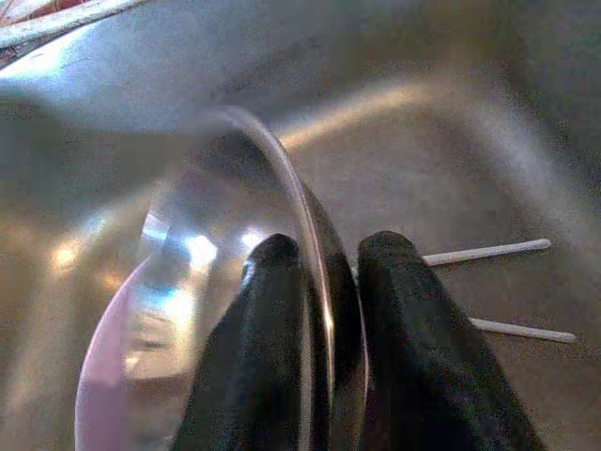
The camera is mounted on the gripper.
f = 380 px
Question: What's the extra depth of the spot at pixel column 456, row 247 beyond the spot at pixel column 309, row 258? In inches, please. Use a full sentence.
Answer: Relative to the spot at pixel column 309, row 258, the spot at pixel column 456, row 247 is further back by 5.2 inches.

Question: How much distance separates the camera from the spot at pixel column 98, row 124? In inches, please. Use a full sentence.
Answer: The spot at pixel column 98, row 124 has a depth from the camera of 9.7 inches.

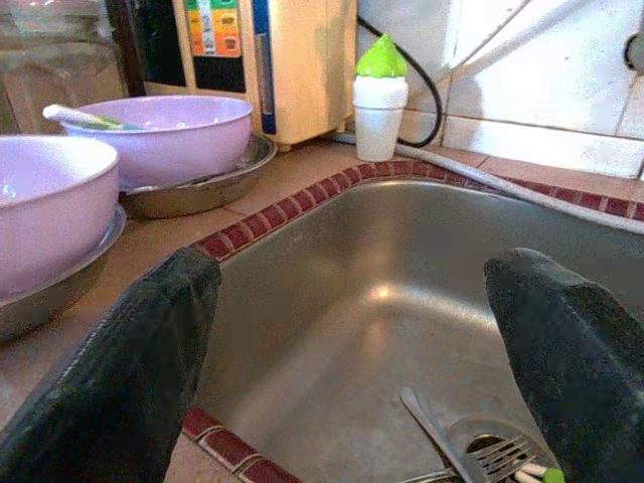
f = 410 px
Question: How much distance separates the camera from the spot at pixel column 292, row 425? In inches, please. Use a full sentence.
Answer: The spot at pixel column 292, row 425 has a depth from the camera of 12.4 inches.

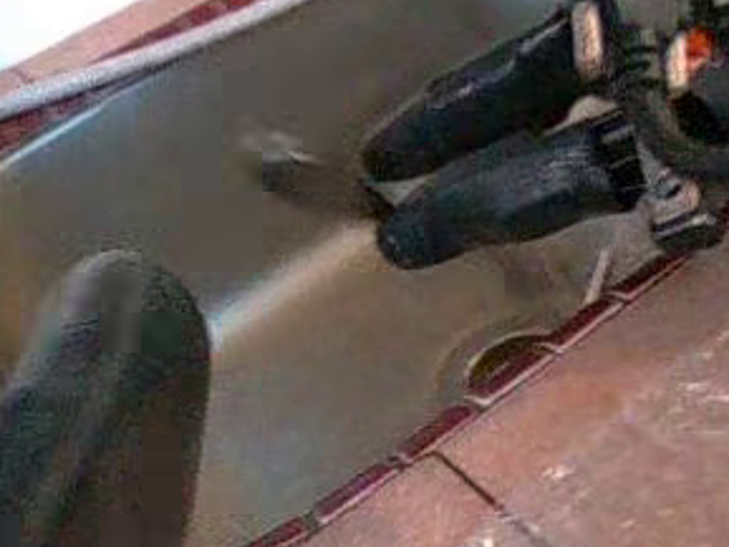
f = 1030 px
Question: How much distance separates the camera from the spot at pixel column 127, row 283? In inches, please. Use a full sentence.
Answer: The spot at pixel column 127, row 283 has a depth from the camera of 3.8 inches.

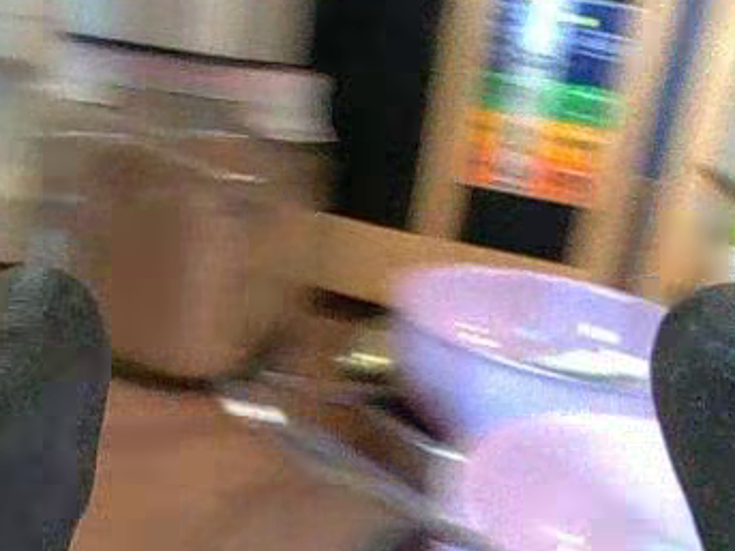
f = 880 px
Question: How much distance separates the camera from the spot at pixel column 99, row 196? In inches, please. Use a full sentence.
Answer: The spot at pixel column 99, row 196 has a depth from the camera of 14.3 inches.

